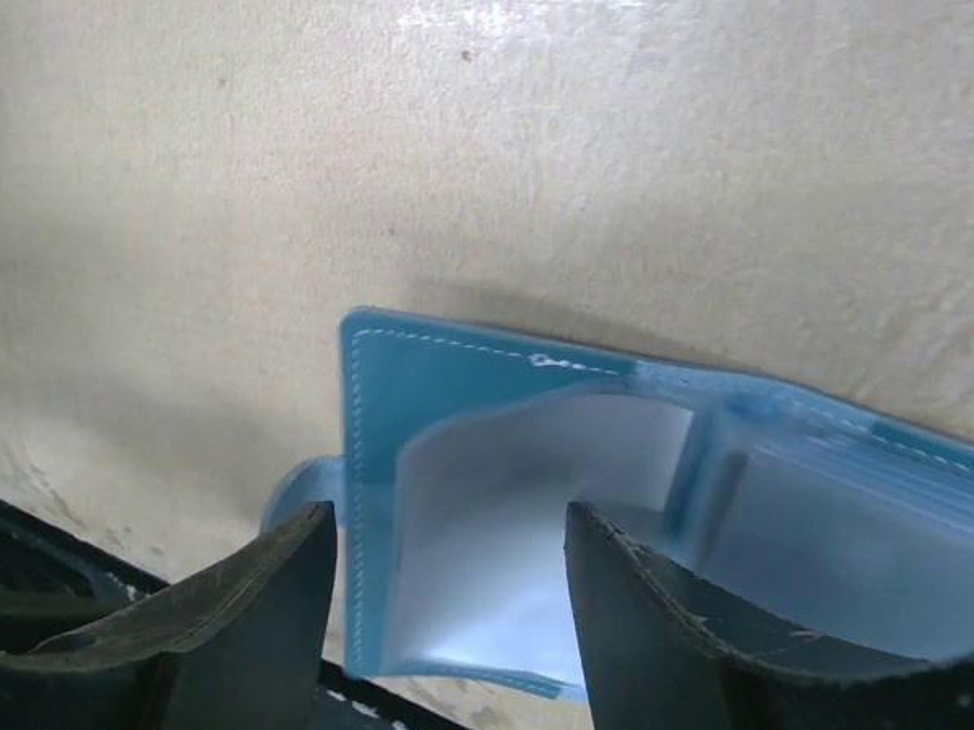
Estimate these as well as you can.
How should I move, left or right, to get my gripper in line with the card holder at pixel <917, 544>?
right
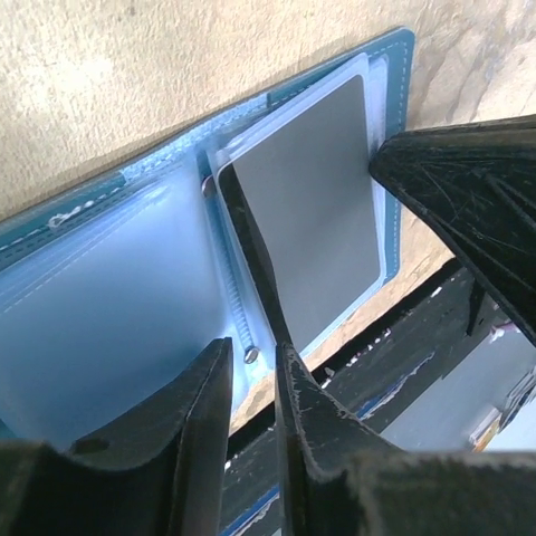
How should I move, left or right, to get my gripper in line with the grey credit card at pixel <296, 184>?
right
